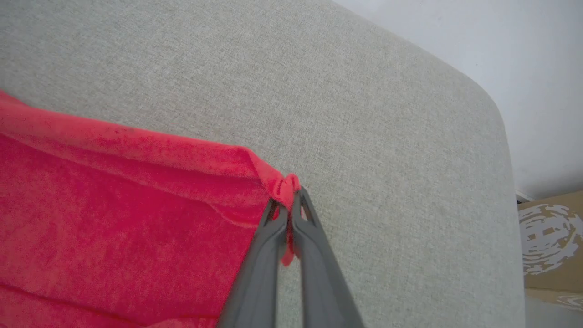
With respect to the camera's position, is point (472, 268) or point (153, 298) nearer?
point (153, 298)

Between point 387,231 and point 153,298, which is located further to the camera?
point 387,231

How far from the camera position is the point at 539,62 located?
38.3 centimetres

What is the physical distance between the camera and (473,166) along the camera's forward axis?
0.769ft

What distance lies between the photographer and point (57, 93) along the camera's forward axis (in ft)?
0.478

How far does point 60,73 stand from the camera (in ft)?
0.499

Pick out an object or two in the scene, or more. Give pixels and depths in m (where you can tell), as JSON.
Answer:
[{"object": "pale wall", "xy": [478, 45], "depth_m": 0.396}, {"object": "cardboard box", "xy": [551, 236]}]

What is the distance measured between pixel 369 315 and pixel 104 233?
0.565 ft

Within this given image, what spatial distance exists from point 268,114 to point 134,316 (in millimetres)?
155

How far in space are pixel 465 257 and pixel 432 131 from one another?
4.95 inches

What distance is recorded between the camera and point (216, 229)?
0.142 meters

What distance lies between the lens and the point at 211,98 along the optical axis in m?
0.173

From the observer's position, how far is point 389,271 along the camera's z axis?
16.4 centimetres

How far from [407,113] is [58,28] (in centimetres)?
31.9

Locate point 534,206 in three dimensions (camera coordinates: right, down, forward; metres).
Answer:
(0.695, 0.072, 0.617)

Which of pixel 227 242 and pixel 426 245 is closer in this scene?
pixel 227 242

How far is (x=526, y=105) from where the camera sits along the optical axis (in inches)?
17.74

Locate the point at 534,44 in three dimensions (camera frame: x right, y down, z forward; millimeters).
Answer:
(420, -237, 364)
